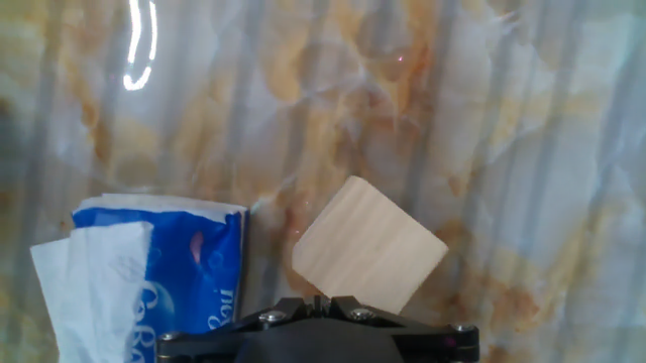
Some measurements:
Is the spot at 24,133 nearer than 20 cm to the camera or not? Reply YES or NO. NO
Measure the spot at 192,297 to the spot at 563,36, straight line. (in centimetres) I get 28.0 cm.
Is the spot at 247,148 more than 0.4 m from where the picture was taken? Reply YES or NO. NO
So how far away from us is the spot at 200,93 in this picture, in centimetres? It's 28.9 cm away.
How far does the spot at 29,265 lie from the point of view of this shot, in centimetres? Depth: 29.7 cm.
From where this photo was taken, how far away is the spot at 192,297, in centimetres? About 26.9 cm.
